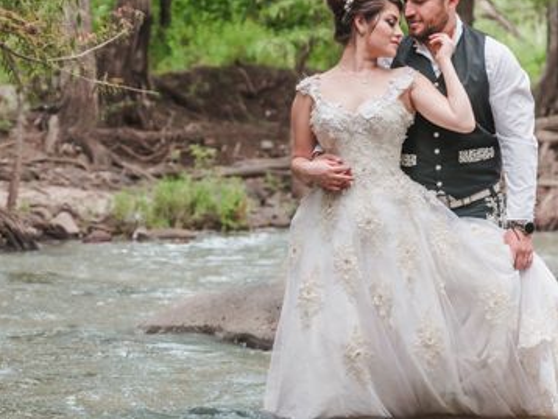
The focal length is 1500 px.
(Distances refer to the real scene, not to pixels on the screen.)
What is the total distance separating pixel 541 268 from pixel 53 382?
2.71 meters

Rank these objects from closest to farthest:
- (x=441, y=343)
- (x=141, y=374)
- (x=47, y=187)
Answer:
(x=441, y=343), (x=141, y=374), (x=47, y=187)

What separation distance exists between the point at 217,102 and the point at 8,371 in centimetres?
1733

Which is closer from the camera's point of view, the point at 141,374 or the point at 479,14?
the point at 141,374

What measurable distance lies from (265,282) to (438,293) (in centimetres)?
358

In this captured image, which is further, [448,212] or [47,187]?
[47,187]

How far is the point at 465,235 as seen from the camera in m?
6.97

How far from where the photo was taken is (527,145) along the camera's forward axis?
6.87 meters

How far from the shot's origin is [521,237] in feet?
22.6

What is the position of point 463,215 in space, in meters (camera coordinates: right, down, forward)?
(0.87, 0.03, 7.12)

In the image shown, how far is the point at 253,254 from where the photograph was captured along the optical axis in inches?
602

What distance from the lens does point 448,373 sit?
22.6ft

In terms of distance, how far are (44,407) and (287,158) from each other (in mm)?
14643

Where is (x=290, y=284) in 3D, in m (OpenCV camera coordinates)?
(0.05, 0.35, 7.05)

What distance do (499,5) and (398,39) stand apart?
103ft

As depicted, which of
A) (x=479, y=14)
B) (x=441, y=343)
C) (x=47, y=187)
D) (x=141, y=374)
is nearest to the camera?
(x=441, y=343)

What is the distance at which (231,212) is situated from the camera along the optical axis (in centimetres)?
1802

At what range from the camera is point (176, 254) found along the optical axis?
1526 centimetres

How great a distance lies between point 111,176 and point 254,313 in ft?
31.4

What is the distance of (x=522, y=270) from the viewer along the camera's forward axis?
693 centimetres

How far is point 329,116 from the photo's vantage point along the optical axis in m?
7.00

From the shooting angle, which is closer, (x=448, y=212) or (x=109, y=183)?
(x=448, y=212)

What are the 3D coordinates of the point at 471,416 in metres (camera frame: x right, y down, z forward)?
(0.90, 0.97, 7.05)
